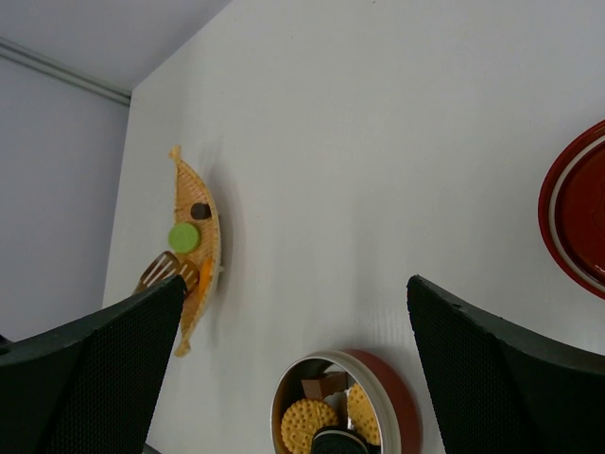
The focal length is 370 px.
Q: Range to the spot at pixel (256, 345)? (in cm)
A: approx. 42.1 centimeters
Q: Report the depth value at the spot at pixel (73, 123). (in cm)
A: approx. 83.9 centimeters
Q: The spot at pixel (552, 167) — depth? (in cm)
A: approx. 24.4 centimeters
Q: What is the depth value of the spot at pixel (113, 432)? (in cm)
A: approx. 9.4 centimeters
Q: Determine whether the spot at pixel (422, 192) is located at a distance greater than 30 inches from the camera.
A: no
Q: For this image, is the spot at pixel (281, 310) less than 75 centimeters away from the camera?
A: yes
